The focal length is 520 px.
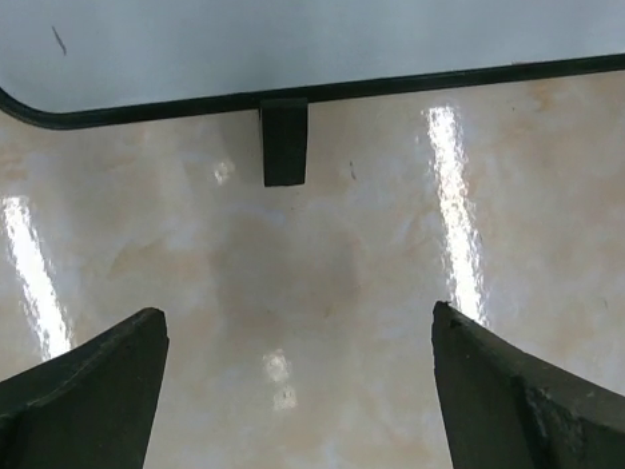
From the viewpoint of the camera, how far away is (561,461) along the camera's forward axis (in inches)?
3.03

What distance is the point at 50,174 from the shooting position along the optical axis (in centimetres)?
17.2

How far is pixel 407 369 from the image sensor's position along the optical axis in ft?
0.648

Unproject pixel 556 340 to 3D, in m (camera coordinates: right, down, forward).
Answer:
(0.094, 0.041, 0.202)

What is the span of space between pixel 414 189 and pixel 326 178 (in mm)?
32

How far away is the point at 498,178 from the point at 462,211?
1.7cm

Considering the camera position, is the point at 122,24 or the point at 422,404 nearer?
the point at 122,24

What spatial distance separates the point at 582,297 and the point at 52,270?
0.640 feet

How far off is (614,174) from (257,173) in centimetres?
13.0

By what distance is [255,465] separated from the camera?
19.7 centimetres

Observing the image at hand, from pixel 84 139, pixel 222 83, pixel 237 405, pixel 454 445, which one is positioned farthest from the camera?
pixel 237 405

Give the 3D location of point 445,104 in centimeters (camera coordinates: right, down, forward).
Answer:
(4.6, -4.5, 18.3)

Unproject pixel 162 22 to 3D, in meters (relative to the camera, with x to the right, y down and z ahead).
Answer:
(-0.038, -0.054, 0.133)

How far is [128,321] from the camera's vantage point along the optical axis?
0.429 feet

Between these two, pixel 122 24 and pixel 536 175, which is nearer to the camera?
pixel 122 24

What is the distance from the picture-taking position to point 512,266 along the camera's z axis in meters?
0.196

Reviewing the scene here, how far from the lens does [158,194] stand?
17.7 centimetres

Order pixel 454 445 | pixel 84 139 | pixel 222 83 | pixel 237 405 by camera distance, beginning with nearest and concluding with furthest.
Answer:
pixel 454 445 < pixel 222 83 < pixel 84 139 < pixel 237 405

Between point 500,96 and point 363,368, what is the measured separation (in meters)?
0.109

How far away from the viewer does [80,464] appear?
9.1cm

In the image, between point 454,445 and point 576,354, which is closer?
point 454,445

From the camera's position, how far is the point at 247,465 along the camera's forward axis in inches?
7.75

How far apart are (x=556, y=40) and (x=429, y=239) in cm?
7.4
